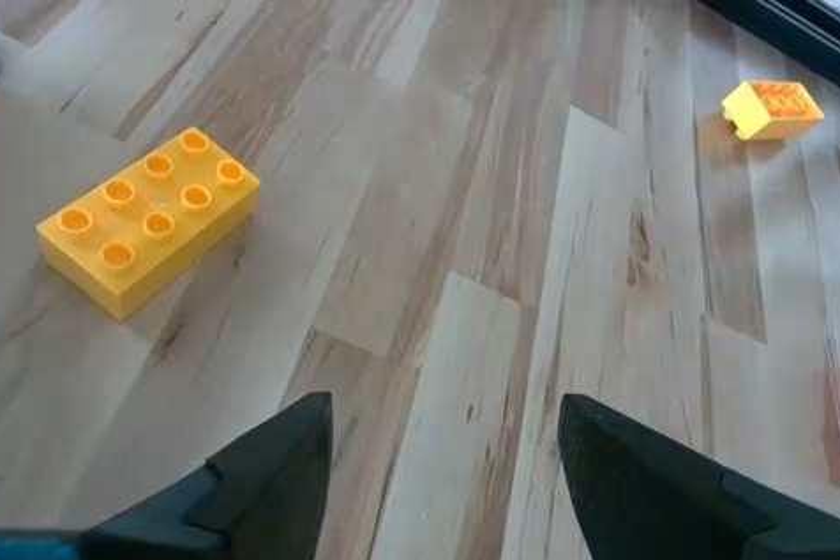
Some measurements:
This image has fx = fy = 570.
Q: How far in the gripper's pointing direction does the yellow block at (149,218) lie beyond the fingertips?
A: 3.1 inches
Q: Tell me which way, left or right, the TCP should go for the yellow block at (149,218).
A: Left
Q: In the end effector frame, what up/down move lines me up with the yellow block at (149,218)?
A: Up 1.0 inches
